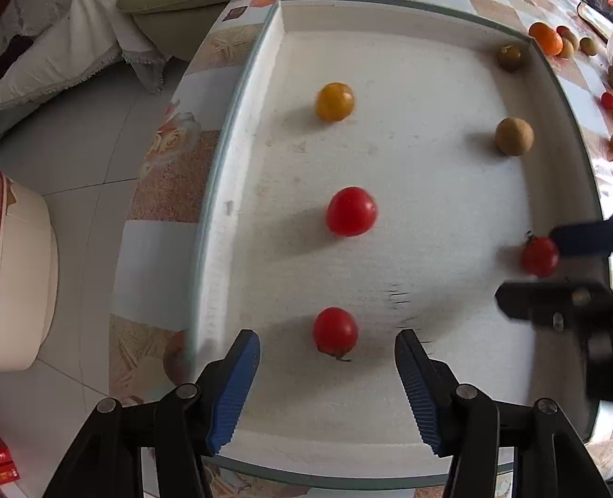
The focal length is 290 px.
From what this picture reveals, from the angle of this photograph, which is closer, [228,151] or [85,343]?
[228,151]

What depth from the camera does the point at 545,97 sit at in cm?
13.9

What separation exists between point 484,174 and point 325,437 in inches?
6.54

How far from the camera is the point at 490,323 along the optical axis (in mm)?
121

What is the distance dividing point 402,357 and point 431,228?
0.223 feet

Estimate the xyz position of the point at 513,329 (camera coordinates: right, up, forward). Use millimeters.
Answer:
(108, -42, 119)

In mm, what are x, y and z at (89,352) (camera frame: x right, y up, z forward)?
(-771, -350, 748)

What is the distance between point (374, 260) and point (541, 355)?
0.11m

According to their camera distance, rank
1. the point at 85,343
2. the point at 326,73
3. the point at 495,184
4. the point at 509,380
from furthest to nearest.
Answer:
the point at 85,343 > the point at 326,73 > the point at 495,184 > the point at 509,380

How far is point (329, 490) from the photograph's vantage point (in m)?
0.11

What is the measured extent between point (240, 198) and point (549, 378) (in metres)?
0.21

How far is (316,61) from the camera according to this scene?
0.566 ft

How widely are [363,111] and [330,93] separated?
0.03 meters

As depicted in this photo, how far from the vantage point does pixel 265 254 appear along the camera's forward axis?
144 mm

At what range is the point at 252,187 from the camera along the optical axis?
0.15 meters

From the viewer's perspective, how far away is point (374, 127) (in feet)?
0.50

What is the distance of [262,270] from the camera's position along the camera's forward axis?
0.14m

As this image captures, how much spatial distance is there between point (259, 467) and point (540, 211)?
0.20 meters

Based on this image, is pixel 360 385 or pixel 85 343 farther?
pixel 85 343

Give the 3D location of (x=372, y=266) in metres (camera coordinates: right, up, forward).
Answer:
(0.031, -0.008, 0.135)

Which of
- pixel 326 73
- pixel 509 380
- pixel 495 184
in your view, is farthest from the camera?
pixel 326 73

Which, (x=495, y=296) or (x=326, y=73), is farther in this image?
(x=326, y=73)

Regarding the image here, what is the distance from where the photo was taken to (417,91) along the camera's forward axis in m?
0.16
